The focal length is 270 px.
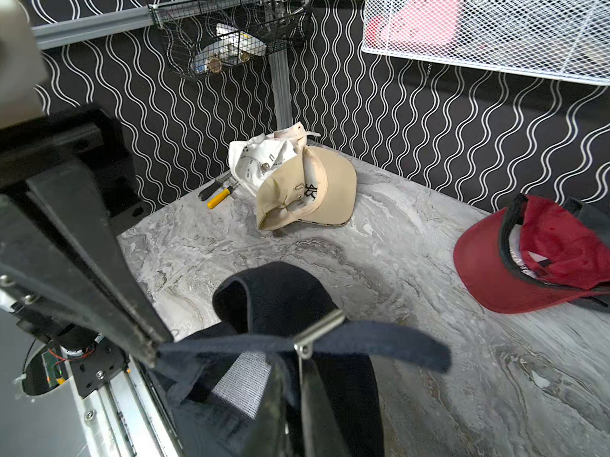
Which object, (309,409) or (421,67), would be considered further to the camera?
(421,67)

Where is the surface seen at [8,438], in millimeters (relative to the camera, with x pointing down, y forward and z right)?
(281, 373, -425)

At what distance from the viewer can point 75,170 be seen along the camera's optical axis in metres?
0.104

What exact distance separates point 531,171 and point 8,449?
3.241 ft

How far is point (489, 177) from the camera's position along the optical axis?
2.051 ft

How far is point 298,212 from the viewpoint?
0.635 m

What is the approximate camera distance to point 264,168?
2.467ft

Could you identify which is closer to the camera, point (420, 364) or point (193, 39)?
point (420, 364)

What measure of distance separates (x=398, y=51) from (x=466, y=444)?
591 mm

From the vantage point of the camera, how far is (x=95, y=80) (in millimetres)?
553

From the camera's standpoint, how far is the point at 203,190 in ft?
2.511

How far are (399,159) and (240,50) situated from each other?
491 millimetres

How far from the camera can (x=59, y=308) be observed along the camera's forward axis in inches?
4.37

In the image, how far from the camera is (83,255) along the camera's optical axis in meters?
0.100

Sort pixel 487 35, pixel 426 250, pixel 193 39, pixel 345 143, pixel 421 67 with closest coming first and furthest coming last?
pixel 487 35, pixel 426 250, pixel 421 67, pixel 193 39, pixel 345 143

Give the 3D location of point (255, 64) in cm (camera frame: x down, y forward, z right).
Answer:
(-48.4, 82.9, -15.9)

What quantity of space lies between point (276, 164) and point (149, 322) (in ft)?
2.232

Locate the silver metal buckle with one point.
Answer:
(318, 331)
